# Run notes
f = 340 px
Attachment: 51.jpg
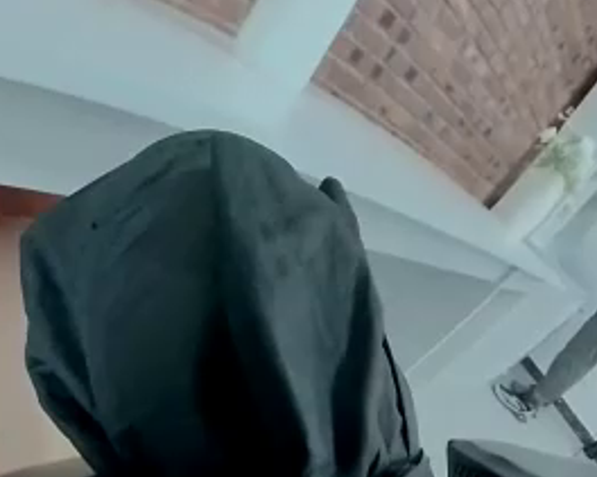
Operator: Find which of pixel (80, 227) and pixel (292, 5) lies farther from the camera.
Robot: pixel (292, 5)
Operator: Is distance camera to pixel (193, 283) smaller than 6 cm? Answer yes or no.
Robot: no
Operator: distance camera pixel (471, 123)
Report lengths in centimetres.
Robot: 120.4 cm
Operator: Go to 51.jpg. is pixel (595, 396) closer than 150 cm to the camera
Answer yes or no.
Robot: no
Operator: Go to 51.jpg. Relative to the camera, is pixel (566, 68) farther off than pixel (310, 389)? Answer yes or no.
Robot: yes
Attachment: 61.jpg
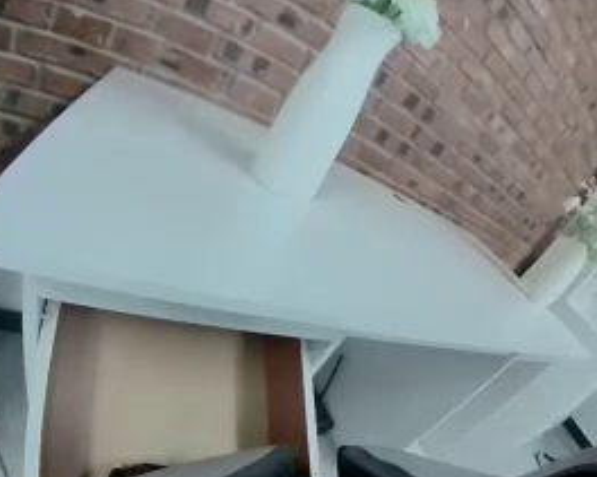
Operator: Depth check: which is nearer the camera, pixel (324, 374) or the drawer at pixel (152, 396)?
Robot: the drawer at pixel (152, 396)
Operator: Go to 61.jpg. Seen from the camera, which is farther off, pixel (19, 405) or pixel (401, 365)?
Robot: pixel (401, 365)
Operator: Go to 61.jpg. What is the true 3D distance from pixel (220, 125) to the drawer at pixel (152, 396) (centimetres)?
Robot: 44.7 cm
